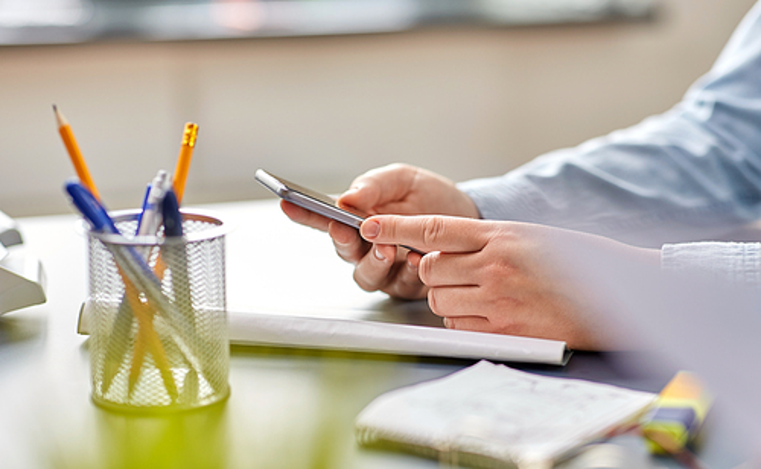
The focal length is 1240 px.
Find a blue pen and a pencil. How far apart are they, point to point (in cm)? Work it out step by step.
Blue pen: at (133, 265), depth ≈ 62.2 cm
Pencil: at (75, 153), depth ≈ 64.3 cm
Offset across the image ≈ 6.7 cm
Depth offset = 64.3 − 62.2 = 2.1 cm
Distance = √(offset across the image² + depth offset²) = √(6.7² + 2.1²) = 7.0 cm
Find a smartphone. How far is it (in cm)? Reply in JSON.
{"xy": [312, 201], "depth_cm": 78.1}
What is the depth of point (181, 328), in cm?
63.9
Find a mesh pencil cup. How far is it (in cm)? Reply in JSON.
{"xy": [159, 315], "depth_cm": 63.2}
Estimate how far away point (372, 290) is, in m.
0.87
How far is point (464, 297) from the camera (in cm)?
76.3
